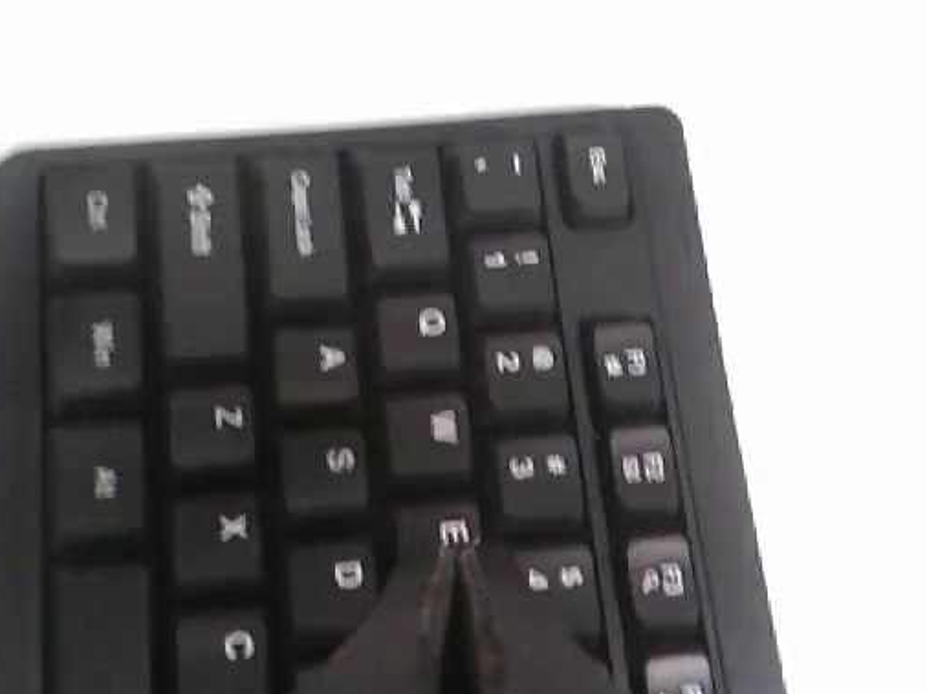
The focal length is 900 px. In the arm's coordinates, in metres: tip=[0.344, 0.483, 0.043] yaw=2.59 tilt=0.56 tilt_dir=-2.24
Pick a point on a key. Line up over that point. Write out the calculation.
Key: at (92, 330)
Where the gripper would land: (435, 640)
Offset right in the image ≈ -0.061 m
Offset up in the image ≈ 0.052 m
Image right, in the arm's axes = (cos(yaw), sin(yaw)) = (cos(2.59), sin(2.59)) = (-0.852, 0.524)
Image up, in the arm's axes = (-sin(yaw), cos(yaw)) = (-0.524, -0.852)
Move = offset right × image right + offset up × image up = -0.061 × (-0.852, 0.524) + 0.052 × (-0.524, -0.852) = (0.025, -0.076) m
Target = tip + move = (0.344, 0.483) + (0.025, -0.076) = (0.369, 0.407) m
Length of the move = √(0.025² + (-0.076)²) = 0.080 m
Lined up already (within 0.02 m)? 0.080 ≥ 0.02, so no
